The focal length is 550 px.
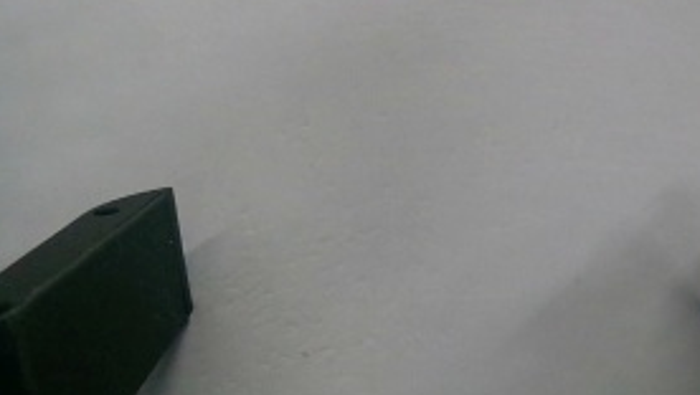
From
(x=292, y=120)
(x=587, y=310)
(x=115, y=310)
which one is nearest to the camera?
(x=115, y=310)

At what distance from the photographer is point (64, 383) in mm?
64

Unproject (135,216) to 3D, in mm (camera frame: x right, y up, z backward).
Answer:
(-29, -3, -79)

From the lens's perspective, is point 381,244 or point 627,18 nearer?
point 381,244

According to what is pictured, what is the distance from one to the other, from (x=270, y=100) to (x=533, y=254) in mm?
62

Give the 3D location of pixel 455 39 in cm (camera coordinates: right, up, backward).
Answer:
(2.4, 3.5, -12.4)

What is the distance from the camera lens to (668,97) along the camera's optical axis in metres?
0.113

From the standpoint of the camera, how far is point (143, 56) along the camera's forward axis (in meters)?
0.126

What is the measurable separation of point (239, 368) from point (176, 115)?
54 millimetres

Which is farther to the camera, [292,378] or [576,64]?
[576,64]

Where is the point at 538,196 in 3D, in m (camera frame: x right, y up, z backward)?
(0.037, 0.000, -0.105)

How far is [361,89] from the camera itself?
0.118 metres

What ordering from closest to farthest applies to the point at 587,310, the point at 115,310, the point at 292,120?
the point at 115,310 → the point at 587,310 → the point at 292,120

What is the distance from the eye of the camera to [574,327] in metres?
0.092

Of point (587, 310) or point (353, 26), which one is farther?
point (353, 26)

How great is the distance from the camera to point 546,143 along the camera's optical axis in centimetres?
11.0

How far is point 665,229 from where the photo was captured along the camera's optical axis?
10.0cm

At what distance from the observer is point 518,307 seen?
95 mm

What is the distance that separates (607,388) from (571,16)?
8.4cm

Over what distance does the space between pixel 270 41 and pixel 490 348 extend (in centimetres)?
8.1

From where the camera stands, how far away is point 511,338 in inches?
3.64
